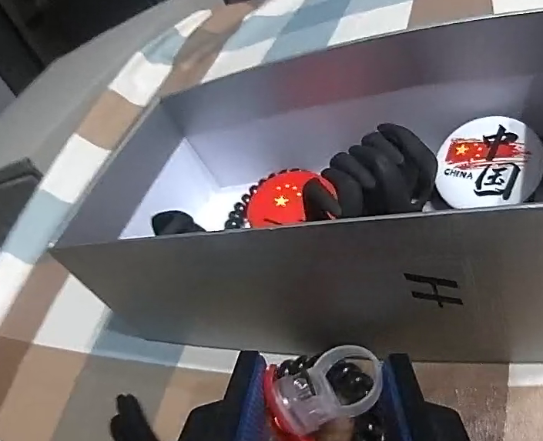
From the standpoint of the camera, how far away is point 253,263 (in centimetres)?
12.3

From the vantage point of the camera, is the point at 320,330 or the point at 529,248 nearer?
the point at 529,248

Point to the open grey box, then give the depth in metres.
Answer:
(314, 288), 0.123 metres

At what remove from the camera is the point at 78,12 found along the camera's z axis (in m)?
1.93

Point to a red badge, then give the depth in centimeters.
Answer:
(287, 200), 19.3 centimeters

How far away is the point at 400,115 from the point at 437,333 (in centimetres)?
9.7

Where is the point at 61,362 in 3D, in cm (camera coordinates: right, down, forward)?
(-11.3, 7.3, 22.7)

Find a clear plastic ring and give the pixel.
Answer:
(314,396)

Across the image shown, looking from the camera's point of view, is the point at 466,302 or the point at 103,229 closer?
the point at 466,302

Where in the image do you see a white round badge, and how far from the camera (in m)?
[491,171], 0.152 m

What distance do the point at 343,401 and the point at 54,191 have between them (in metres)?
0.32

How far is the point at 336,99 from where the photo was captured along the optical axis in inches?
7.46

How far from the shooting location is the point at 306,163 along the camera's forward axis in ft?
0.72

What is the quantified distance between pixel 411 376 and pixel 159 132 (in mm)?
168

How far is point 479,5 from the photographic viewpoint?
288 millimetres

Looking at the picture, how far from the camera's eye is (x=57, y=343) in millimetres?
240

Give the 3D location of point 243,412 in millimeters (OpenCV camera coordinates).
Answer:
(-6, 39, 92)

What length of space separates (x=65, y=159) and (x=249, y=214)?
0.852ft

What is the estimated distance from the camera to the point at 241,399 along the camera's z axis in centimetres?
9.7

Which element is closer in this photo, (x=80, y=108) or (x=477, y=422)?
(x=477, y=422)

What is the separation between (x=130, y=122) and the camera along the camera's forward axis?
42.5cm
